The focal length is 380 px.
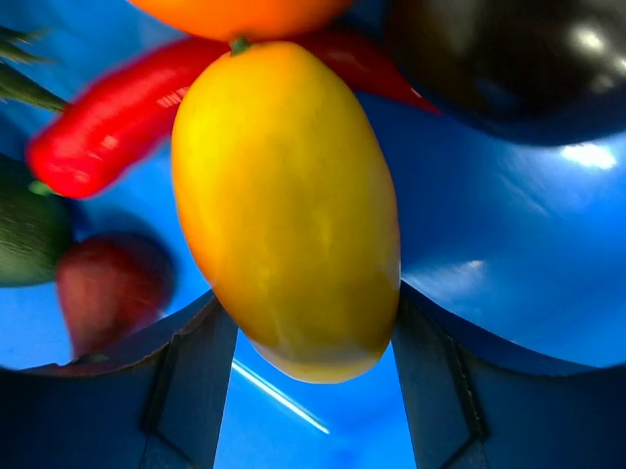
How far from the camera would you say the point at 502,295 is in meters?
0.15

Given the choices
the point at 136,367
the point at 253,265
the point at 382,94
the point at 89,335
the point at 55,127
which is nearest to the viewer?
the point at 136,367

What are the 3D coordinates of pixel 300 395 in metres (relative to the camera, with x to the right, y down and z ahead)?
(-0.009, 0.089, 0.217)

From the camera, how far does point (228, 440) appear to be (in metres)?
0.21

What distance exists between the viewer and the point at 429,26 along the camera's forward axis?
0.227 ft

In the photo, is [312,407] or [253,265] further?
[312,407]

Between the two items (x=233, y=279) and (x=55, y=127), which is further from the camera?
(x=55, y=127)

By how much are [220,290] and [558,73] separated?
8.4 centimetres

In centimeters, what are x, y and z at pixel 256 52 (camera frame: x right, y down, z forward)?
(-1.4, -4.3, 8.7)

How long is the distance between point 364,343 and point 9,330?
0.18m

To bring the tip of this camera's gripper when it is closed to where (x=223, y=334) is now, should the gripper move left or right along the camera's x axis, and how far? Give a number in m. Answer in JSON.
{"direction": "left", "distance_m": 0.029}

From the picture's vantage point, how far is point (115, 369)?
0.06m

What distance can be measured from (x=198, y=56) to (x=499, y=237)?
0.12 meters

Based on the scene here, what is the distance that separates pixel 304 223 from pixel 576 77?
5.6 cm

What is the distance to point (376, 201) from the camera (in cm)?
9.1

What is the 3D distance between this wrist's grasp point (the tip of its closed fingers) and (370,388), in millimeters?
79

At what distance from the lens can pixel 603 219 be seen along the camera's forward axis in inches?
4.79

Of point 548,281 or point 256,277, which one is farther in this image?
point 548,281

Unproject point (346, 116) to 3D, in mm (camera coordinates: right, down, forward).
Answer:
(7, -28, 87)

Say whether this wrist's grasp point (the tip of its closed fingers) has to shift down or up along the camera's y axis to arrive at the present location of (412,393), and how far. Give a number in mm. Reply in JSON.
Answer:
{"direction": "down", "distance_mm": 28}

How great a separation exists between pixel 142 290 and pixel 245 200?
0.11 m

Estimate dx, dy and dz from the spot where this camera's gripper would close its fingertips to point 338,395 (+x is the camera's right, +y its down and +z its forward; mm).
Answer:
(14, 65, 56)

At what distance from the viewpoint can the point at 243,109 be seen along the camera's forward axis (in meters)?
0.08

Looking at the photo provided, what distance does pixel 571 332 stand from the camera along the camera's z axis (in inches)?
5.43

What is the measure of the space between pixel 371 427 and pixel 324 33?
7.61 inches

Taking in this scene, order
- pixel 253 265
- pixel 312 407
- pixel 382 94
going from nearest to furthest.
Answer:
pixel 253 265
pixel 382 94
pixel 312 407

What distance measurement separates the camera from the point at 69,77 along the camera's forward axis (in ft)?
0.51
